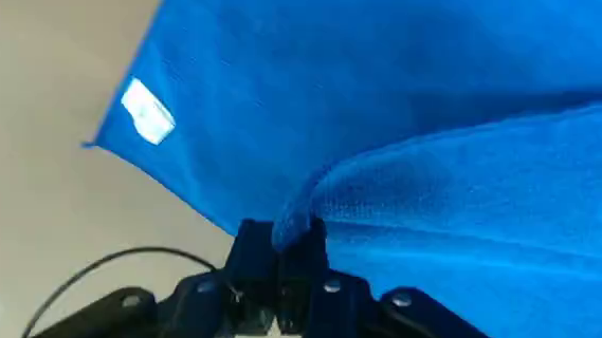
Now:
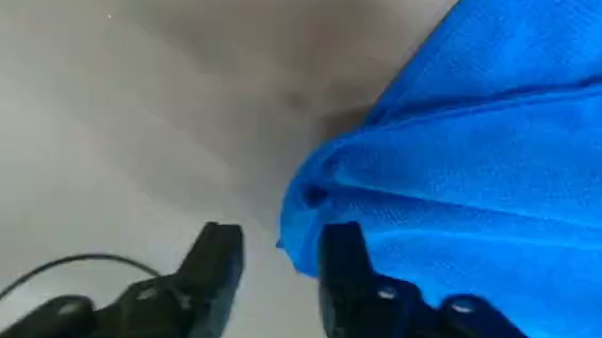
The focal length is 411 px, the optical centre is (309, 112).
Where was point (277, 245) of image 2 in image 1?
[90, 144]
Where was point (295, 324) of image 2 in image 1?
[119, 222]
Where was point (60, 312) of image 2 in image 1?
on the gripper
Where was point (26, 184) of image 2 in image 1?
out of view
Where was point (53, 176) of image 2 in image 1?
out of view
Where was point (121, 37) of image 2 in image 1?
out of view
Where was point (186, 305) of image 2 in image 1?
on the gripper
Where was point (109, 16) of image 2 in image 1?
out of view
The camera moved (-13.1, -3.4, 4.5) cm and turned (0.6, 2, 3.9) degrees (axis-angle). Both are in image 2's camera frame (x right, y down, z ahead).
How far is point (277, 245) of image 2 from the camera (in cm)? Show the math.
Same point in image 1: (90, 144)
Lens distortion: small
With the camera's turn undone = (90, 144) rotated by (-0.6, -2, -3.9) degrees = (74, 165)
Parallax in x = 74 − 277 = -203 px
Pixels from centre = 74 − 309 = -235 px
Depth = (focal length × move right − pixels from centre × move ahead) ÷ parallax = (411 × (-13.1) − (-235) × 4.5) ÷ (-203) = (-5384.1 − (-1057.5)) ÷ (-203) = -4326.6 ÷ (-203) = 21.3 cm
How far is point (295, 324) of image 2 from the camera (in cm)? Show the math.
Same point in image 1: (119, 222)
Lens distortion: small
With the camera's turn undone = (119, 222) rotated by (-0.6, -2, -3.9) degrees = (109, 242)
Parallax in x = 109 − 295 = -186 px
Pixels from centre = 109 − 309 = -200 px
Depth = (focal length × move right − pixels from centre × move ahead) ÷ parallax = (411 × (-13.1) − (-200) × 4.5) ÷ (-186) = (-5384.1 − (-900)) ÷ (-186) = -4484.1 ÷ (-186) = 24.1 cm
